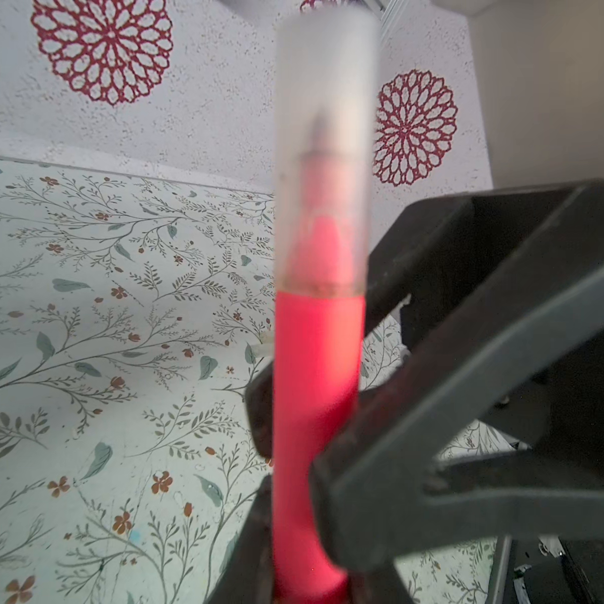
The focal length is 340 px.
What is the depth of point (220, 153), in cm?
68.8
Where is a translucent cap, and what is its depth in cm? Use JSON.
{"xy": [325, 103], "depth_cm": 4.9}
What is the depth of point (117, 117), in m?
0.522
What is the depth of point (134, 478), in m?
0.265
